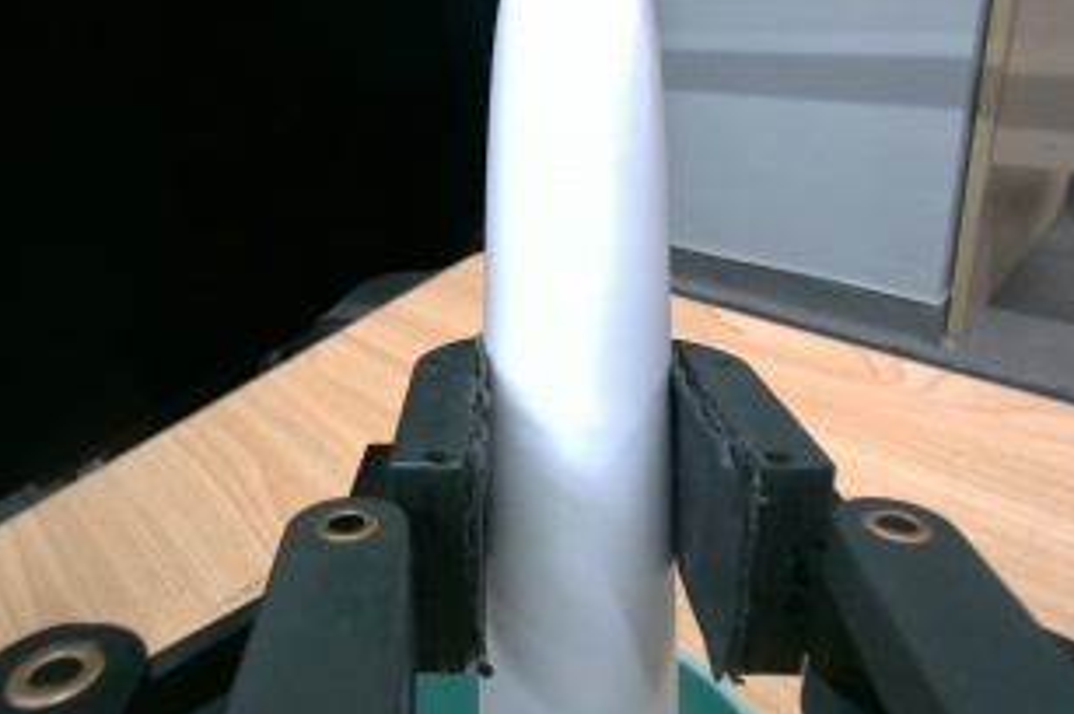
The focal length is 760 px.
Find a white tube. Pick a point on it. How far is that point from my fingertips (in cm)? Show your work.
Where the fingertips would meet: pixel (569, 415), depth ≈ 11.2 cm
White tube: pixel (578, 691), depth ≈ 9.0 cm
Ahead = object depth - fingertip depth = 9.0 - 11.2 = -2.2 cm
Right of the fingertips ≈ -0.1 cm
Down from the fingertips ≈ 3.1 cm
Total distance = √(ahead² + right² + down²) = √((-2.2)² + (-0.1)² + 3.1²) = 3.8 cm
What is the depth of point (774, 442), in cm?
7.7
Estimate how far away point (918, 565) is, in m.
0.064
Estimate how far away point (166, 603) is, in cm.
31.0
